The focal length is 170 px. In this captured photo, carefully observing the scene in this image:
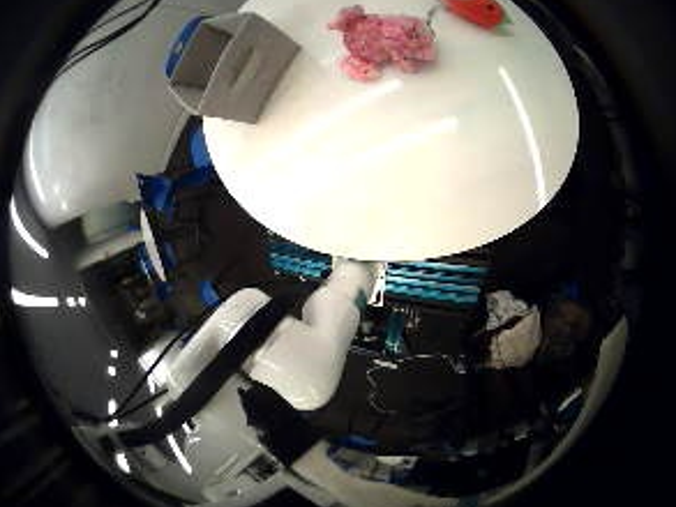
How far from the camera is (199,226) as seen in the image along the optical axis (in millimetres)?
2072

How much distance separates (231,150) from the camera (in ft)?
1.28

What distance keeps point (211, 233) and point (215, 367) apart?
2.48m

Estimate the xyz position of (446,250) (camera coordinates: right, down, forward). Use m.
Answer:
(0.192, -0.004, 0.281)

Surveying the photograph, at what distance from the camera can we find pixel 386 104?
0.748 feet

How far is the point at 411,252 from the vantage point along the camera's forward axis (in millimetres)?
310

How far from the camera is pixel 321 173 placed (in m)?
0.32

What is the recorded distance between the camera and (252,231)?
1655mm

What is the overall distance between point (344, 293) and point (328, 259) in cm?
21.4

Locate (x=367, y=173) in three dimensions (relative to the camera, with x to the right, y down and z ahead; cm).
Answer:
(5.5, -14.0, 28.9)

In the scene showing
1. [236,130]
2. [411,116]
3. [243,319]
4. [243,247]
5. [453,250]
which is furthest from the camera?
[243,247]

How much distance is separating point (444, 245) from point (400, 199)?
11.2cm

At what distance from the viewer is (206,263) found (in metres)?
2.33

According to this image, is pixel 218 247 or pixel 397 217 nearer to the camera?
pixel 397 217

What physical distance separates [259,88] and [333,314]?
0.47 metres

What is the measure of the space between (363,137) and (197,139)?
4.511 ft

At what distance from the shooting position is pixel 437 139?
0.729ft

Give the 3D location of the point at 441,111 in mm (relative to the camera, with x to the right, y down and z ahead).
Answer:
(171, -222, 199)

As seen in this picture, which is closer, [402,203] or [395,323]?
[402,203]

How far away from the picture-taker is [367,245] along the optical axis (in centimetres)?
34.0

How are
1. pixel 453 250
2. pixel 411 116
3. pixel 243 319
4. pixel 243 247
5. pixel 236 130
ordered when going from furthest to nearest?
pixel 243 247 > pixel 236 130 > pixel 453 250 > pixel 411 116 > pixel 243 319

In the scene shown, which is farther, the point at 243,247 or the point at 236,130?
the point at 243,247

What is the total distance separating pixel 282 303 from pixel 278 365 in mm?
75
